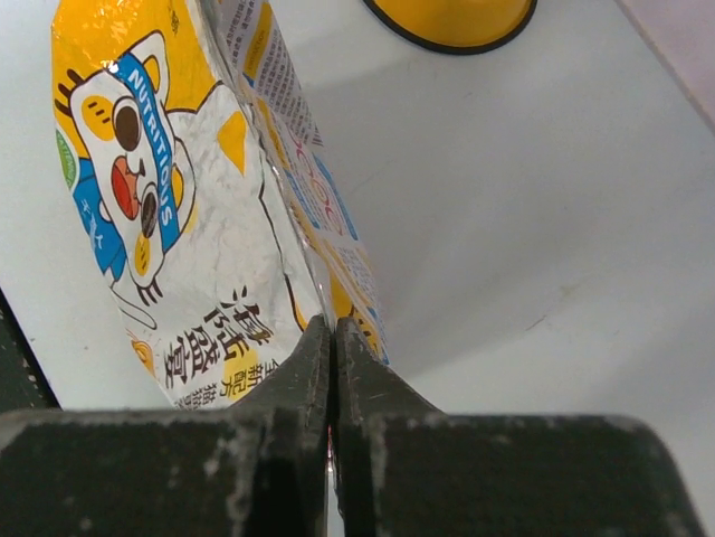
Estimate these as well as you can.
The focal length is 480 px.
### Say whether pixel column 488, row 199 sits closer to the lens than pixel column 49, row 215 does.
No

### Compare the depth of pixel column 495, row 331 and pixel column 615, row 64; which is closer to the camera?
Pixel column 495, row 331

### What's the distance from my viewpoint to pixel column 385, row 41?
49.8 cm

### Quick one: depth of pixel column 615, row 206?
50.7 cm

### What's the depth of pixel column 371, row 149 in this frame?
46.6 cm

